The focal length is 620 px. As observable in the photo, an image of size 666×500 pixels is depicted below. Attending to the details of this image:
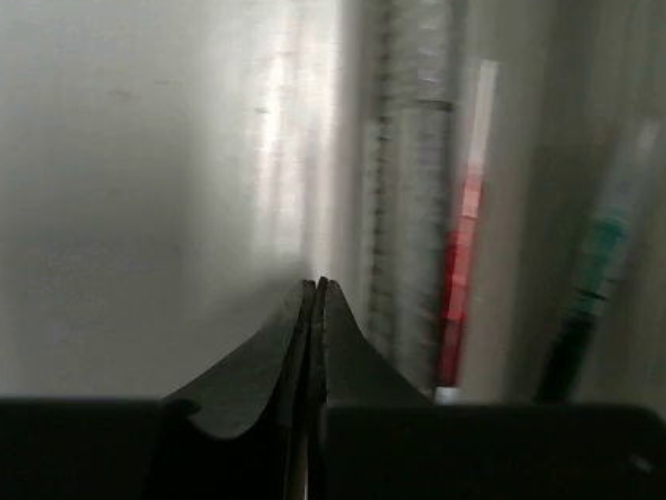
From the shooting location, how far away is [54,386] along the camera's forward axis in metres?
0.16

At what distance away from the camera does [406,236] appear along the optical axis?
16.8 cm

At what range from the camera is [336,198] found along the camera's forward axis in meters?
0.17

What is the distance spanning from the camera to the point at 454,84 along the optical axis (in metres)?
0.17

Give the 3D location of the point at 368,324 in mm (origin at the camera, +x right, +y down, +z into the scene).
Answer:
(10, 21, 172)

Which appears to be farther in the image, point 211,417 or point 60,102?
point 60,102

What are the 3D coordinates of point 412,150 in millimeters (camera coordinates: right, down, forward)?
(22, -27, 166)

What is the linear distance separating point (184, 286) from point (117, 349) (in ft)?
0.08

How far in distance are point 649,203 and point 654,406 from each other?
65mm

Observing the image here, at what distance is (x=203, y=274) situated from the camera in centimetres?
16.1

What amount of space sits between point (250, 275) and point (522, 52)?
0.321 ft

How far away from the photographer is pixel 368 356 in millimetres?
97

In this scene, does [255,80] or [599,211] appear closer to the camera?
[255,80]

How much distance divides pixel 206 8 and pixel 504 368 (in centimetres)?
13.0

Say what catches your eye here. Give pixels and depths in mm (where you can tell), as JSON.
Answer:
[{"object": "clear drawer fronts", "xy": [413, 123]}, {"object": "red pen", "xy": [464, 235], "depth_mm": 174}, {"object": "green pen", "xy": [605, 246], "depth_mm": 180}]

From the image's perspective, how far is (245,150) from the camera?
6.26 inches

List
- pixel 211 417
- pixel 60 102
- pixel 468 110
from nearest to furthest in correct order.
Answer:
1. pixel 211 417
2. pixel 60 102
3. pixel 468 110

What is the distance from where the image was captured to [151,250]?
158 millimetres
